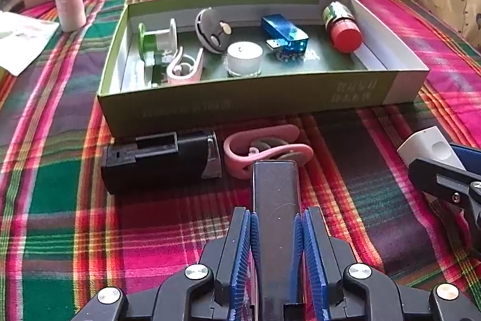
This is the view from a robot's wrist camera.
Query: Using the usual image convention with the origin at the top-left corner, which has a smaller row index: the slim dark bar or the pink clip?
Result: the pink clip
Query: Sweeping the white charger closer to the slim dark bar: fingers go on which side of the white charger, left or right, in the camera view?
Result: right
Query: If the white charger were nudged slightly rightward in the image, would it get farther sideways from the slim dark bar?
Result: yes
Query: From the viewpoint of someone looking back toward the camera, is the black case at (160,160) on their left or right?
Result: right
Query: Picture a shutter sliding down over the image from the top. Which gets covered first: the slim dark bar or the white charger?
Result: the white charger
